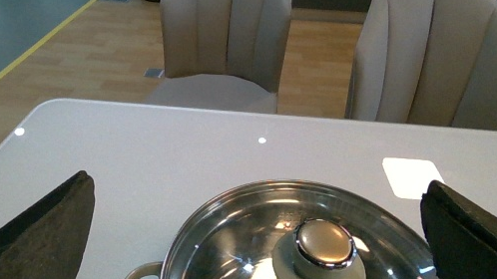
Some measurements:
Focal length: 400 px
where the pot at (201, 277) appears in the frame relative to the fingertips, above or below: below
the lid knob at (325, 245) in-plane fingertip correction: 7 centimeters to the right / 16 centimeters down
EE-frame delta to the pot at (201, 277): 3 centimeters to the left / 25 centimeters down / 16 centimeters forward
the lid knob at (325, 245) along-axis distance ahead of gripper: 12 centimeters
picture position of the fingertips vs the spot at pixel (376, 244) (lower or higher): higher
